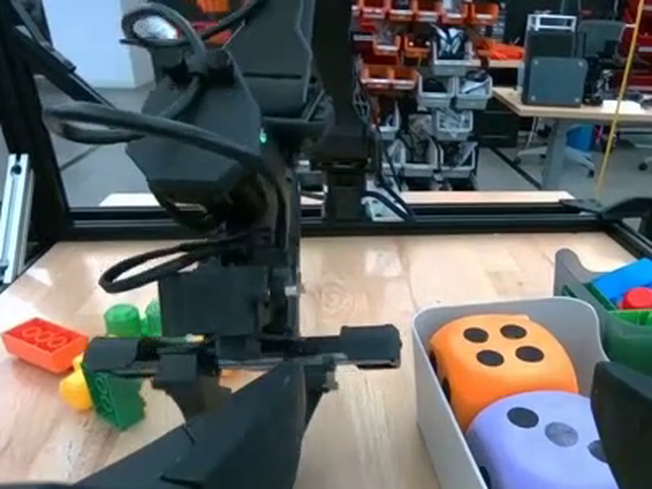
gripper-frame in-plane fingertip move to the purple die at pixel (534, 442)	right: 54 millimeters and down: 102 millimeters
sideways move to the orange die at pixel (499, 357)	right: 48 millimeters
depth of the orange die at pixel (499, 357)	319 millimeters
